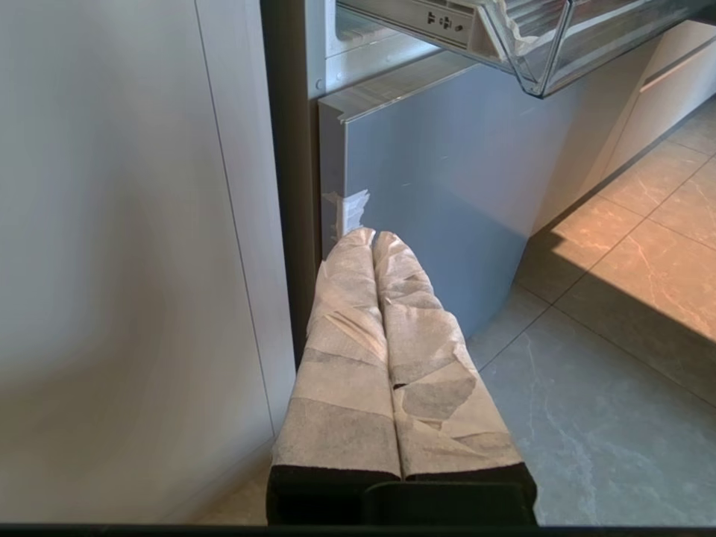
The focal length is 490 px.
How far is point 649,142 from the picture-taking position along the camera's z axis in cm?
187.9

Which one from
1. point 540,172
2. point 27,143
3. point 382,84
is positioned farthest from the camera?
point 540,172

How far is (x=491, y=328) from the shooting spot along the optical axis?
1333mm

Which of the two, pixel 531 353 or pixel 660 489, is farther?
pixel 531 353

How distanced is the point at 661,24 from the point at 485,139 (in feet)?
0.79

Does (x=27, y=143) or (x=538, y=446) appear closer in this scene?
(x=27, y=143)

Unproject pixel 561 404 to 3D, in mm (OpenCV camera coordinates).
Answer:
(470, 316, 1183)

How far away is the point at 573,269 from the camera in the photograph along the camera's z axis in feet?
4.92

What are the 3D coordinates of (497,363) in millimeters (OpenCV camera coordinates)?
(339, 234, 1251)

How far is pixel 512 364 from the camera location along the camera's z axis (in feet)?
4.11

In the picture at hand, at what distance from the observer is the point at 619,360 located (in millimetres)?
1280

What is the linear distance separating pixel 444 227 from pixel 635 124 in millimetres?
1133

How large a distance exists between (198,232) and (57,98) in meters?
0.21

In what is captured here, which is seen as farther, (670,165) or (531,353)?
(670,165)

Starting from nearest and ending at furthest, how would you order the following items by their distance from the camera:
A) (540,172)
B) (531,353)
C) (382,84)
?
(382,84), (540,172), (531,353)

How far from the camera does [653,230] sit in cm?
164.9

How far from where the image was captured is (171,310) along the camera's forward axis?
1.962 ft

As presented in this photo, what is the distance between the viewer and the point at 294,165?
24.53 inches

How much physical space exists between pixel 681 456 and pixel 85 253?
1231 millimetres

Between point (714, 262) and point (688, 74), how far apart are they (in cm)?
65.2

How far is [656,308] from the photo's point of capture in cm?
141.2

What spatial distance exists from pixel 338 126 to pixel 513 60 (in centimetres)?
18.1

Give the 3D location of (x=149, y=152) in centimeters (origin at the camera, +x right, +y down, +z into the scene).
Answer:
(-20.2, -11.2, 46.4)
